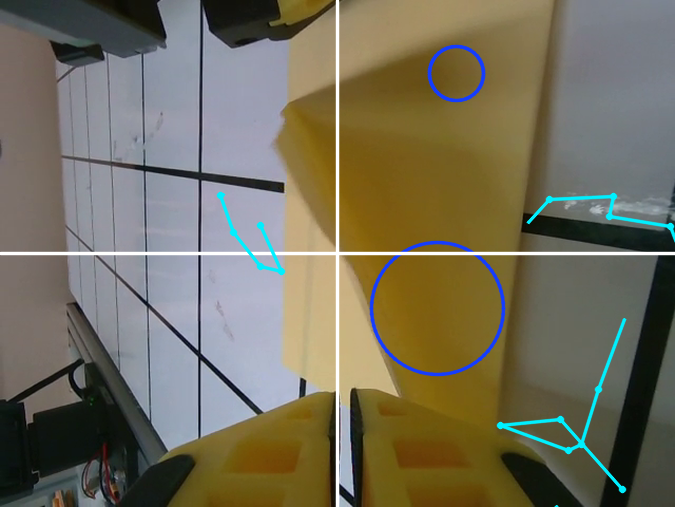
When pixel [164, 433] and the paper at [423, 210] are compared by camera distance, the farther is pixel [164, 433].
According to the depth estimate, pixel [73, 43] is 69 millimetres from the camera.
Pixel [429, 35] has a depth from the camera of 102 millimetres.
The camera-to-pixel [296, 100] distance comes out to 146 millimetres.
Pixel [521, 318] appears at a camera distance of 90 millimetres.
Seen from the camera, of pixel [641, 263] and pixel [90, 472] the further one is pixel [90, 472].
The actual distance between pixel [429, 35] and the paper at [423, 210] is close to 43 millimetres.
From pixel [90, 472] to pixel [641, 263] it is 503 millimetres.
